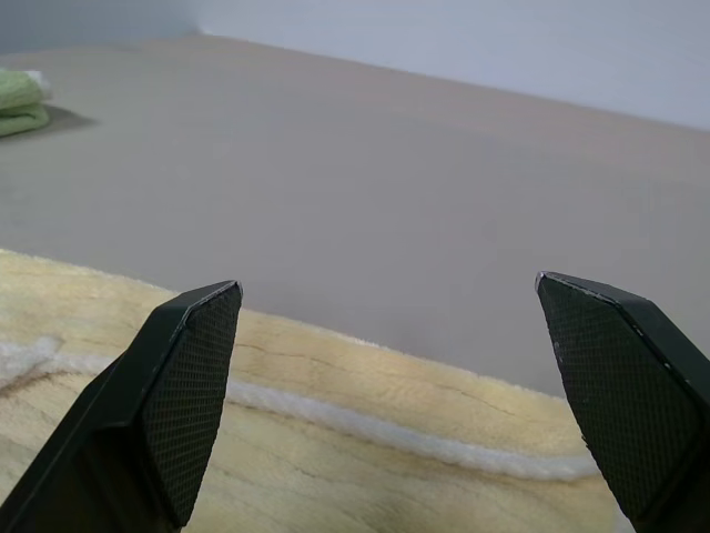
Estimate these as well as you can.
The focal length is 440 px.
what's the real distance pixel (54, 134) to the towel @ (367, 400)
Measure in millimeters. I'd say 385 mm.
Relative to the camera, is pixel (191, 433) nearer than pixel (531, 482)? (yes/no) yes
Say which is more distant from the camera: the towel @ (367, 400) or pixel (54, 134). I think pixel (54, 134).
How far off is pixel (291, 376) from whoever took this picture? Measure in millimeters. It's about 177 mm away.
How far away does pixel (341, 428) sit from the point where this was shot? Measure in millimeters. Maybe 159 mm.
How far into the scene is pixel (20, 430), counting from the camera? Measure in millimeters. 154 mm, roughly.
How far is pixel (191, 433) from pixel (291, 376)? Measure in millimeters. It comes to 107 mm.
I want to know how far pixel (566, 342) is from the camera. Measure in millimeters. That's 92 mm.
